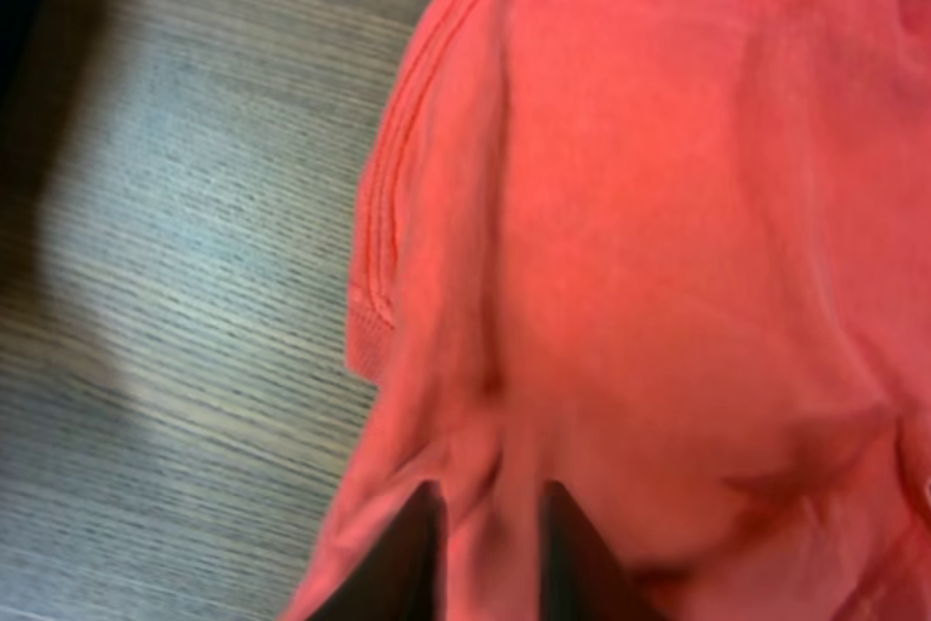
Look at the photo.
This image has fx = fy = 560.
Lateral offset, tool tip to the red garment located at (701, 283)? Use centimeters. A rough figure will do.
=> right by 6 cm
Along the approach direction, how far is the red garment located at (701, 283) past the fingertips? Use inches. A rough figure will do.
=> around 3 in
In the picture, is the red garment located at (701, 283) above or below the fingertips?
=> above
